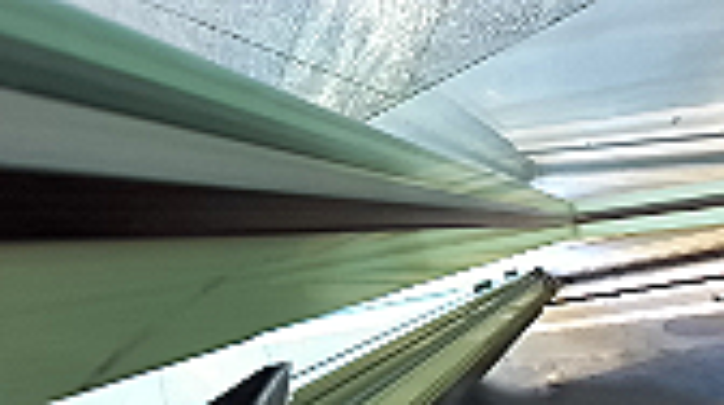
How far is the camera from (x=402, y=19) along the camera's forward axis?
3.416ft

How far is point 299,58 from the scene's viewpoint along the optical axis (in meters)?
1.19

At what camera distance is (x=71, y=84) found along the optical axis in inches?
4.62

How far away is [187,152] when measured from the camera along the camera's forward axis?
0.14m

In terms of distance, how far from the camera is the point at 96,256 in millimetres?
117

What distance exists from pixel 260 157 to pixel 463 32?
98.9 centimetres

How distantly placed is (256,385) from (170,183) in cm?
7.0

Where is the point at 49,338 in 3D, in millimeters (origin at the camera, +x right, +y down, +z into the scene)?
(-94, 41, 118)

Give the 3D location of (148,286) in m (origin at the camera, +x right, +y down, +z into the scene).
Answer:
(-0.073, 0.029, 0.134)

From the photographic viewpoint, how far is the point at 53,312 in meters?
0.12

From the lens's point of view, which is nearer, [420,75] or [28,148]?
[28,148]

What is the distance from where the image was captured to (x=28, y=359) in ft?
0.38

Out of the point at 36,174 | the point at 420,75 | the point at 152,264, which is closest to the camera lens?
the point at 36,174

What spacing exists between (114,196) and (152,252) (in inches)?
1.04

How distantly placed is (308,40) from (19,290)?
1172mm

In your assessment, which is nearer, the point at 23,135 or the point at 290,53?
the point at 23,135

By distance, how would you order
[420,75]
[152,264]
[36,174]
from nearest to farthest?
[36,174]
[152,264]
[420,75]

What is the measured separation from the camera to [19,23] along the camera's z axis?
0.11 m

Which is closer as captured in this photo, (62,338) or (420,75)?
(62,338)

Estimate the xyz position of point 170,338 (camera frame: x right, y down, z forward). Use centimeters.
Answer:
(-7.3, 5.2, 14.9)

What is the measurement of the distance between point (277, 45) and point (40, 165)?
121.4 centimetres

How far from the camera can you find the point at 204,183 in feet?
0.44

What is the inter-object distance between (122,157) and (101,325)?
0.187 feet
